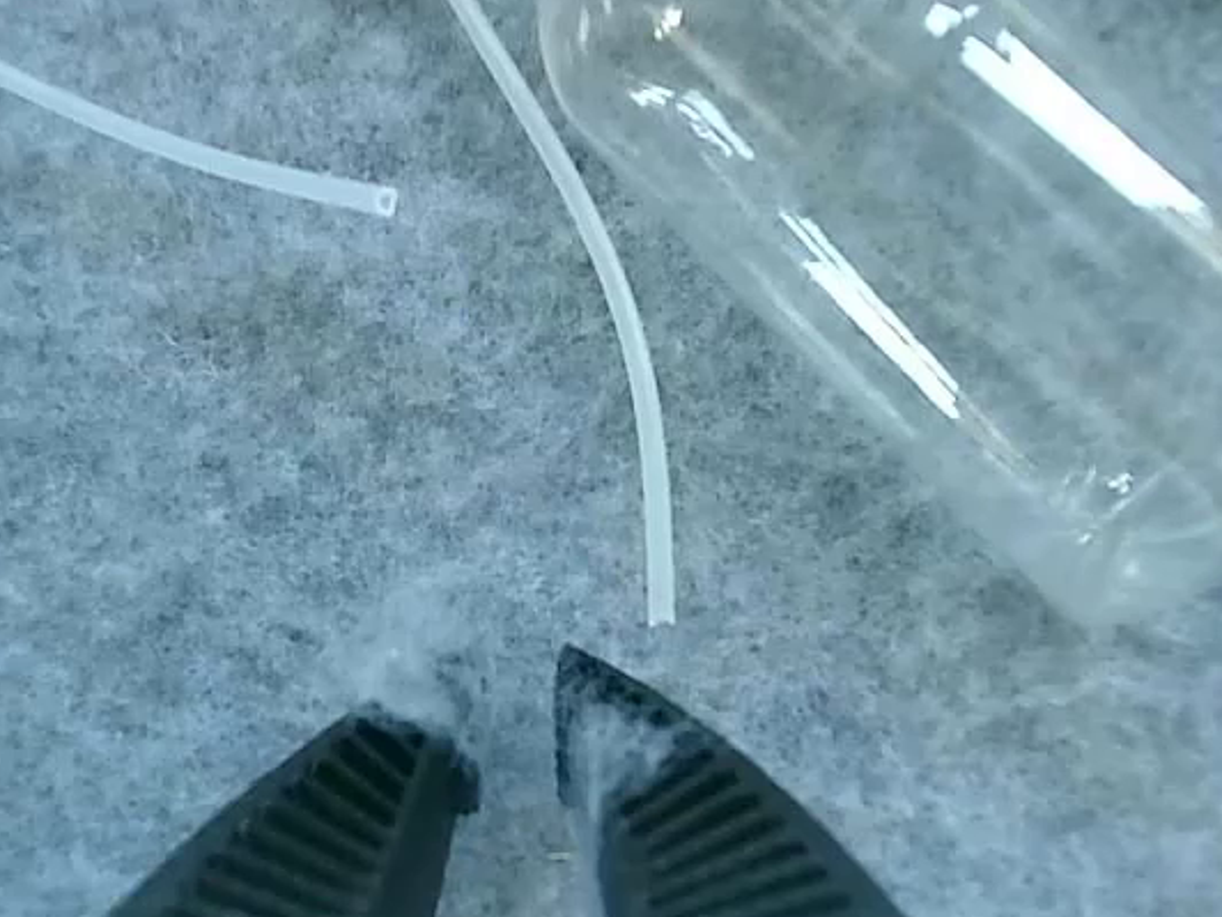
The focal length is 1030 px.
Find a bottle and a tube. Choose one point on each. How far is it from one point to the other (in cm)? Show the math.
Bottle: at (910, 173), depth ≈ 13.2 cm
Tube: at (497, 58), depth ≈ 13.5 cm
Gap in the image plane ≈ 5.5 cm
Depth gap = 13.5 − 13.2 = 0.3 cm
Distance = √(gap in the image plane² + depth gap²) = √(5.5² + 0.3²) = 5.5 cm
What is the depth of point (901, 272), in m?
0.131
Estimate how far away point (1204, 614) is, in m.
0.126
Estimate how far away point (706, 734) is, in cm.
11.1
